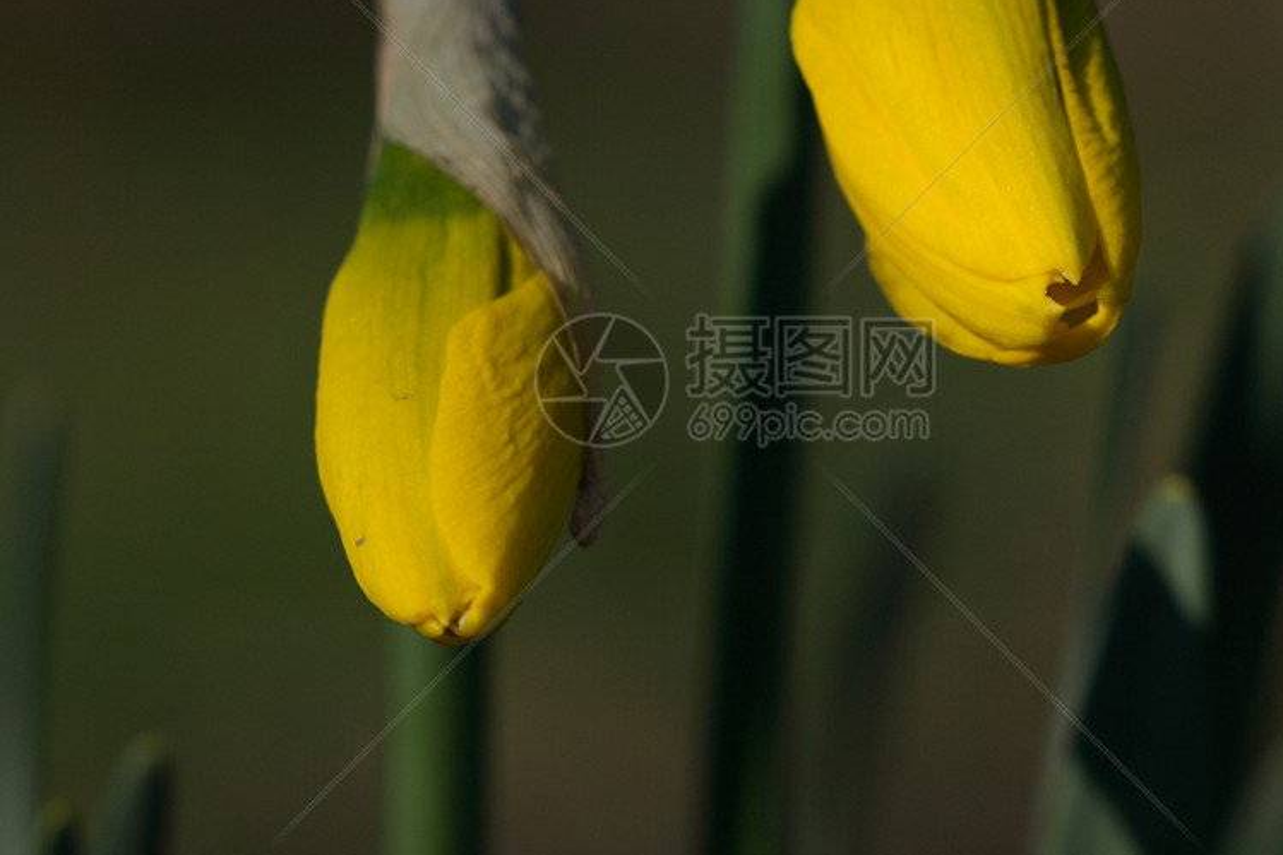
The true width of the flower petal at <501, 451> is 0.4 inches.
